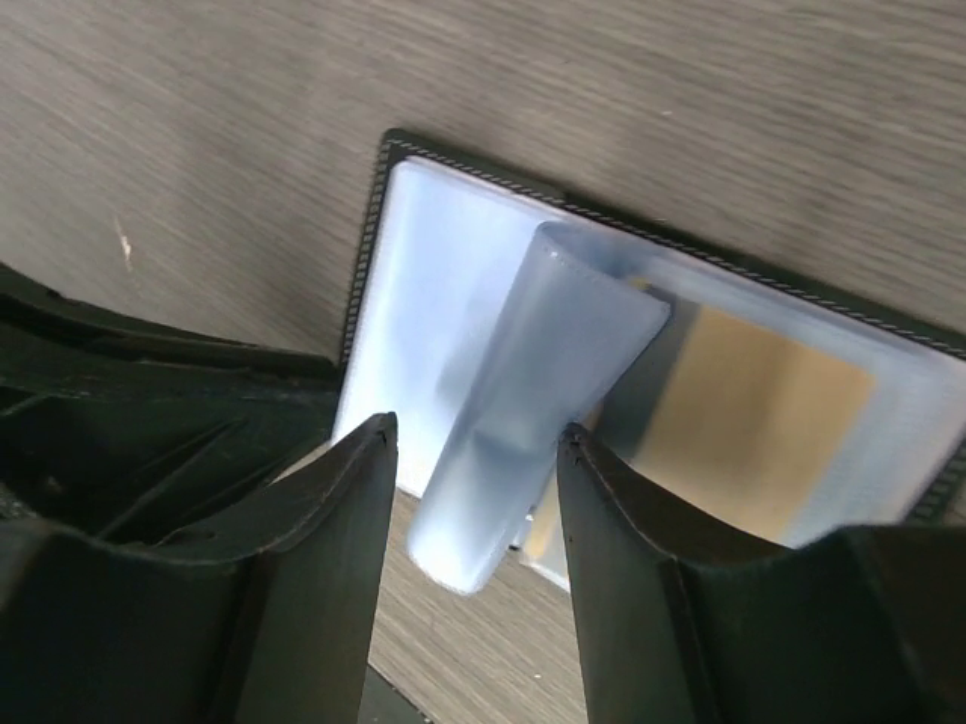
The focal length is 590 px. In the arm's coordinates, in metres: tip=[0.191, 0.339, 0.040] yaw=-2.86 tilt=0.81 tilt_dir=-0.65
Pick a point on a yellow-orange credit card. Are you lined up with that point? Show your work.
Yellow-orange credit card: at (756, 414)
Going straight down, the gripper lands at: (477, 430)
Offset right in the picture ≈ 0.063 m
Offset up in the picture ≈ 0.012 m
Picture right, in the arm's axes = (cos(yaw), sin(yaw)) = (cos(-2.86), sin(-2.86)) = (-0.961, -0.278)
Picture up, in the arm's axes = (-sin(yaw), cos(yaw)) = (0.278, -0.961)
Move = offset right × picture right + offset up × picture up = 0.063 × (-0.961, -0.278) + 0.012 × (0.278, -0.961) = (-0.057, -0.029) m
Target = tip + move = (0.191, 0.339) + (-0.057, -0.029) = (0.134, 0.310) m
Length of the move = √((-0.057)² + (-0.029)²) = 0.064 m
Lined up (within 0.02 m)? 0.064 ≥ 0.02, so no
